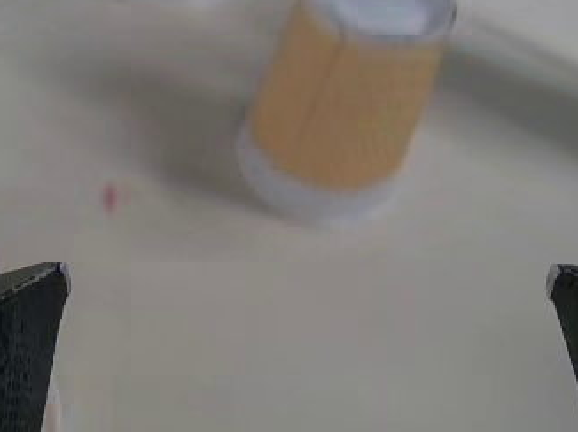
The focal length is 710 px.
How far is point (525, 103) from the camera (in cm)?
35.7
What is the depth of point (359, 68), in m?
0.24
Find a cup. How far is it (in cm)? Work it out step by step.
Location: (325, 137)
Edges: (276, 56), (418, 116)
Size in pixels = sqrt((418 - 276)^2 + (116 - 56)^2) = 154 px
True size ≈ 5.7 cm
Depth = focal length * true size / size in pixels = 710 * 5.7 / 154 = 26.3 cm
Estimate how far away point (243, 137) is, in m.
0.29
